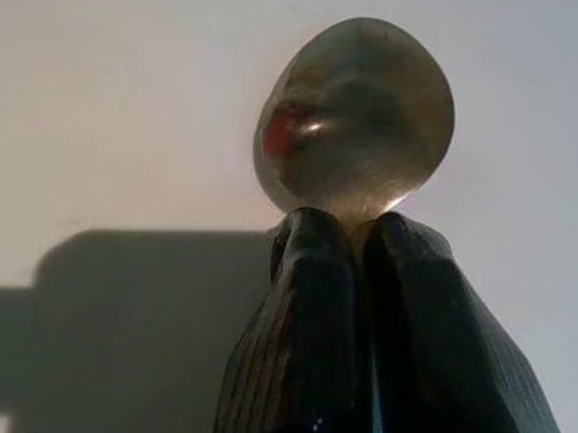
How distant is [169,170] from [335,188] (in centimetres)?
4.4

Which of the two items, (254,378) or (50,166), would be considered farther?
(50,166)

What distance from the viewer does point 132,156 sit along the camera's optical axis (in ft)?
0.464

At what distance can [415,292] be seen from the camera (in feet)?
0.224

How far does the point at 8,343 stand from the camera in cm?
11.2

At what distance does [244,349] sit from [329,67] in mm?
77

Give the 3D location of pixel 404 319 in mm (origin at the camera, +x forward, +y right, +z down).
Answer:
(66, 14, 12)

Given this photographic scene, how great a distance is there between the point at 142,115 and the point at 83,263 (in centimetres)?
4.7

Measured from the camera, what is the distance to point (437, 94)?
125 mm

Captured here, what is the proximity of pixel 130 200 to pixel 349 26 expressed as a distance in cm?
6.9

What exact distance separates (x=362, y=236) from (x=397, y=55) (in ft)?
0.156

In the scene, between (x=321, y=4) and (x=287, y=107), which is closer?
(x=287, y=107)

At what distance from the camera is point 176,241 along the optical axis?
0.125 metres

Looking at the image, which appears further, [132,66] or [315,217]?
[132,66]

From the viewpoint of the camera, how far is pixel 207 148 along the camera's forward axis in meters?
0.139

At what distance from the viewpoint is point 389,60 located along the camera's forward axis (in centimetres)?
12.6

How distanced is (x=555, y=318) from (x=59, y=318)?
0.104 meters

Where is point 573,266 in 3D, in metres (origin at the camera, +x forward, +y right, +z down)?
(0.121, 0.065, 0.011)

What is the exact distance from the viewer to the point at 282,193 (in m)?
0.129

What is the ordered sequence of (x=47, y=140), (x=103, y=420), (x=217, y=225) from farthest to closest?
(x=47, y=140) → (x=217, y=225) → (x=103, y=420)

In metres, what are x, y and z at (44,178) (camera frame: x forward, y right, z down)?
(0.138, -0.060, -0.009)

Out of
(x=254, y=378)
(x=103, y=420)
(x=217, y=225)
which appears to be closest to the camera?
(x=254, y=378)

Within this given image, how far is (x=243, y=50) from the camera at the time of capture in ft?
0.547
